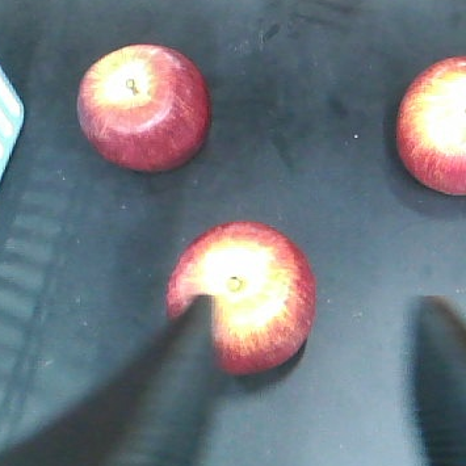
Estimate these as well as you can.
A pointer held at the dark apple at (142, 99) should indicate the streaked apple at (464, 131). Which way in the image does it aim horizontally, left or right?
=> Right.
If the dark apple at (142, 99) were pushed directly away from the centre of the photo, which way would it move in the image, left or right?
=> Left.
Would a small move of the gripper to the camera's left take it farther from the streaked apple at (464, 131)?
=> Yes.
